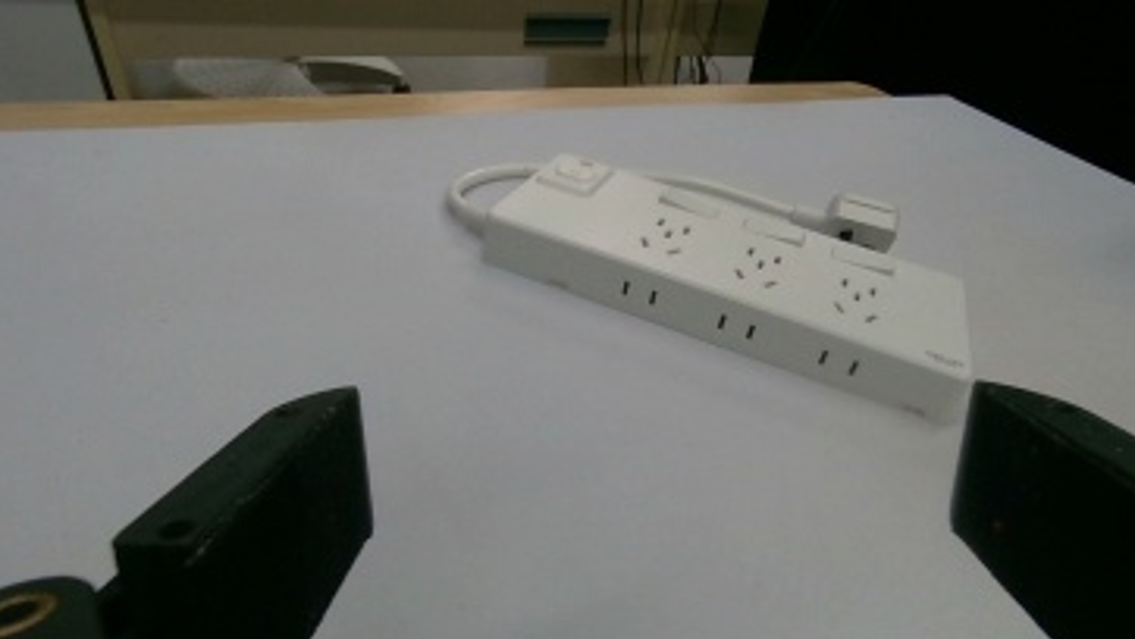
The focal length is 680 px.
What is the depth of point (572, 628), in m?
0.186
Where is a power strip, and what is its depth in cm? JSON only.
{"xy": [691, 258], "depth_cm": 29.9}
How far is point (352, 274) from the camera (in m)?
0.297
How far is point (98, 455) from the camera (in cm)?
20.6
